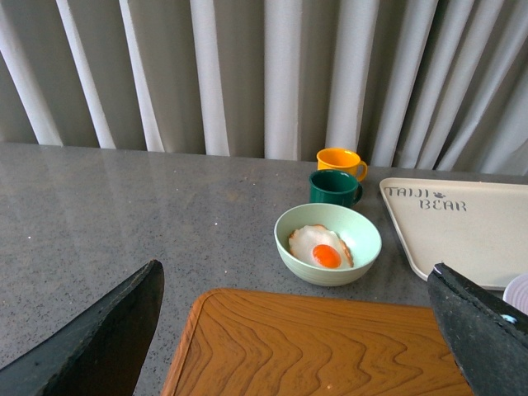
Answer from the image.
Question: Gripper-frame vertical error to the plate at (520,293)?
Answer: down 8.4 in

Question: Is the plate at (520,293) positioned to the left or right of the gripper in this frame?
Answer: right

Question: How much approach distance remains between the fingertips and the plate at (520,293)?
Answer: 7.9 in

